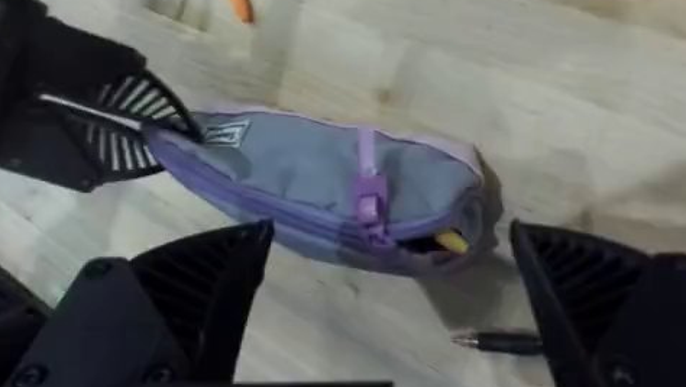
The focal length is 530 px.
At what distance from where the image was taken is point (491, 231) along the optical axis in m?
0.313

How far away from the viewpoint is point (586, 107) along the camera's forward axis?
287 mm

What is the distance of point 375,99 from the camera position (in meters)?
0.352

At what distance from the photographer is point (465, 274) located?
320mm

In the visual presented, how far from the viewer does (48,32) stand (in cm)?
30.2

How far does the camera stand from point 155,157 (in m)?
0.321

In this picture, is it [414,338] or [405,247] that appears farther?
[414,338]

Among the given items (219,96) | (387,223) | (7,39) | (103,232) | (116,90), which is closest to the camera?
(387,223)

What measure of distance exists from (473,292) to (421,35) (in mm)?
165

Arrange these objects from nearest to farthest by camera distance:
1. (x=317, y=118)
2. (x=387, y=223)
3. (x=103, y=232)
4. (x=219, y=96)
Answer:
(x=387, y=223) < (x=317, y=118) < (x=219, y=96) < (x=103, y=232)

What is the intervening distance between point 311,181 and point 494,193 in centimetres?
11.1

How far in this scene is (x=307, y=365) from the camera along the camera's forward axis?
37.7 cm

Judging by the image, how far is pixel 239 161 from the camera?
306 millimetres

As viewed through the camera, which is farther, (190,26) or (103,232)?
(103,232)

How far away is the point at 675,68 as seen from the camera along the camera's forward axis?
26.6 cm

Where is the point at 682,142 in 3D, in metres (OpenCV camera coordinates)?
(0.178, -0.027, 0.263)

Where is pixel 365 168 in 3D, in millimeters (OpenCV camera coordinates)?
(12, -13, 276)

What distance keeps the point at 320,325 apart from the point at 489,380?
121 millimetres

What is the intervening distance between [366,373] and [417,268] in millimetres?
107

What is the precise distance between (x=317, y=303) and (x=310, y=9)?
0.682 ft

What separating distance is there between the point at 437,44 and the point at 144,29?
0.264m

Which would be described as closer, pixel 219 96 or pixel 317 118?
pixel 317 118

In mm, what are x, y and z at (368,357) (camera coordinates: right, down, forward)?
(17, 109, 353)
